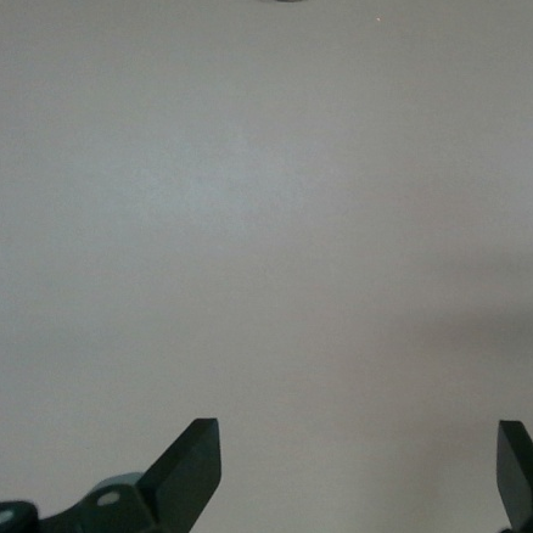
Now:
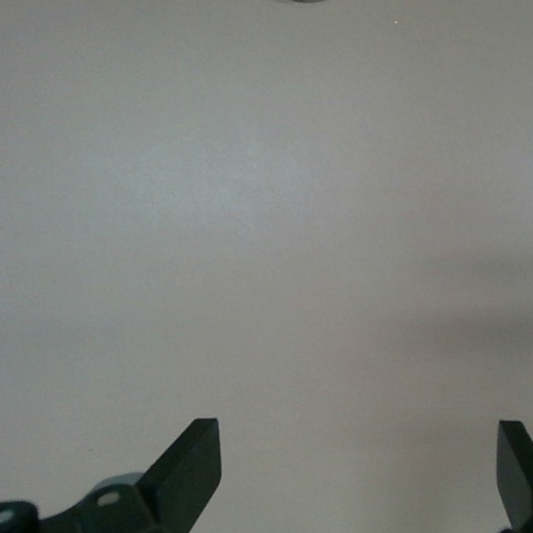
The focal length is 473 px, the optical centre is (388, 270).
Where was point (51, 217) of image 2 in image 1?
[43, 219]
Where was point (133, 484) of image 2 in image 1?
on the gripper
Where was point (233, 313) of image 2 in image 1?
[224, 310]
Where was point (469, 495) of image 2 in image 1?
[462, 486]
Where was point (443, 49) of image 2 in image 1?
[425, 44]
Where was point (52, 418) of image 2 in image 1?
[49, 417]
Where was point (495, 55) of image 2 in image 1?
[477, 49]
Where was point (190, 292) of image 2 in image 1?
[181, 290]
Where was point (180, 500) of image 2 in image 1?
on the gripper
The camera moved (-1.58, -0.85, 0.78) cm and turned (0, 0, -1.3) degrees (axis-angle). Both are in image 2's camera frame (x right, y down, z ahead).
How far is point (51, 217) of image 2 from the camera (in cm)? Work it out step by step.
In image 1: (43, 219)
Lens distortion: small
Corrected for the turn = (43, 219) rotated by (0, 0, 1.3) degrees = (44, 211)
Shift in x = 44 - 51 = -7 px, too small to triangulate
Depth by eye ≈ 60.0 cm
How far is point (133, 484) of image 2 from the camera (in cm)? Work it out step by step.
In image 1: it moves with the camera, so can't triangulate
Depth by eye ≈ 11.6 cm
